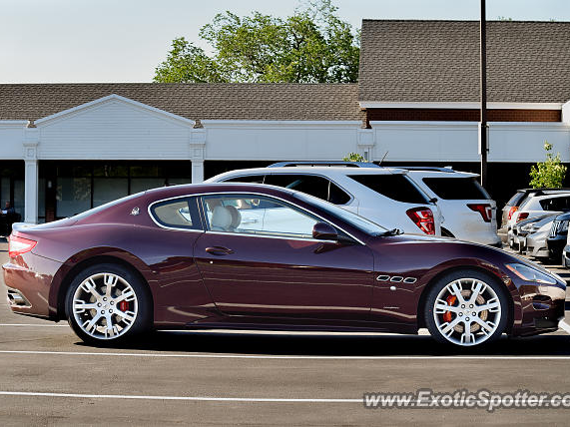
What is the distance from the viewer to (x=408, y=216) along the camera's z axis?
478 inches

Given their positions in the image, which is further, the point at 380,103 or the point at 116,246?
the point at 380,103

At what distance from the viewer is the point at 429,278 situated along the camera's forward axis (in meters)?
8.38

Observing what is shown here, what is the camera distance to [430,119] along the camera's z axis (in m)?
39.3

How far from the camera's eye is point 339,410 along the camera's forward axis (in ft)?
20.3

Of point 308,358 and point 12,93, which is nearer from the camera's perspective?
point 308,358

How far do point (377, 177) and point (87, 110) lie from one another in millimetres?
28704

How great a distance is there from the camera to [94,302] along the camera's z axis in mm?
8720

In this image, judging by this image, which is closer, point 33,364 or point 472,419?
point 472,419

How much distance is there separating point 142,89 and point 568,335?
36.6 metres

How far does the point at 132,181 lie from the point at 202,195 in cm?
3183

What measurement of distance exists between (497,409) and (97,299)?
395 cm

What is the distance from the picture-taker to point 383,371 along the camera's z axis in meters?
7.56

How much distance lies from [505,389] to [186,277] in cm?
304

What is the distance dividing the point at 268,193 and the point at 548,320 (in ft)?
8.95

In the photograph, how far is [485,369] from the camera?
764 centimetres

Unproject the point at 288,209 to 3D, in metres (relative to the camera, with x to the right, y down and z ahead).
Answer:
(0.04, -0.04, 8.73)

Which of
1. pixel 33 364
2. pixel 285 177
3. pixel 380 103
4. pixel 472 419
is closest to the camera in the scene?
pixel 472 419

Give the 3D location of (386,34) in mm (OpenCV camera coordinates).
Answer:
(4620, -8130, 44091)

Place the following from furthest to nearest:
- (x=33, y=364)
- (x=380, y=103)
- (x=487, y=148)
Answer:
(x=380, y=103), (x=487, y=148), (x=33, y=364)

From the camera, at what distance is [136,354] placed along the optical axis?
8391 mm

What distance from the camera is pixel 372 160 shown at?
3734 centimetres

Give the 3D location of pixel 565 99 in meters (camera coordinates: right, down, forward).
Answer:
(11.31, -4.61, 39.18)
